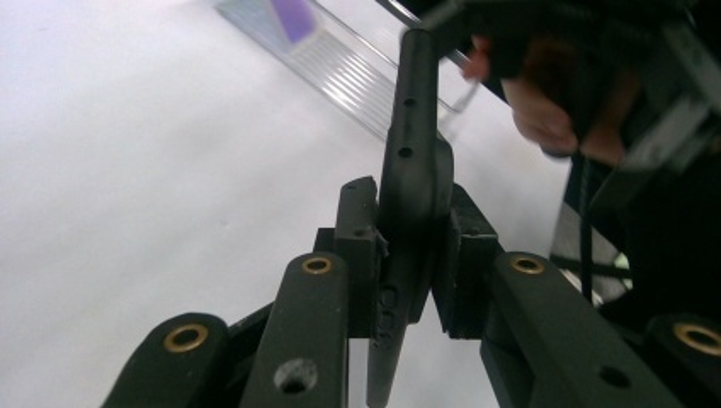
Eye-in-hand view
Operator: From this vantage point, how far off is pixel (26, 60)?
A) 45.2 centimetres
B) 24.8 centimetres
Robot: B
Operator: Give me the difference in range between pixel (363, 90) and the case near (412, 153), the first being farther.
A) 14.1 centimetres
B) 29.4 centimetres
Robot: B
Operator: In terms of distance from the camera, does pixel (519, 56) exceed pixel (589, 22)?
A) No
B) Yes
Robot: B
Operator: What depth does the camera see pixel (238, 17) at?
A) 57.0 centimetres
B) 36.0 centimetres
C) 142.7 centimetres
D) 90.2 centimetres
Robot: B
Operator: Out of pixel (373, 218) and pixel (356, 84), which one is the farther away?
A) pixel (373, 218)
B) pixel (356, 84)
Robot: B
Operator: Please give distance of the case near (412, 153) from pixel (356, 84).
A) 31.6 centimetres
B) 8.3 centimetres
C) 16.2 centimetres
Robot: A
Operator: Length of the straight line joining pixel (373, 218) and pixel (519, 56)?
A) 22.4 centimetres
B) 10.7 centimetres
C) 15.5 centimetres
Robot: C
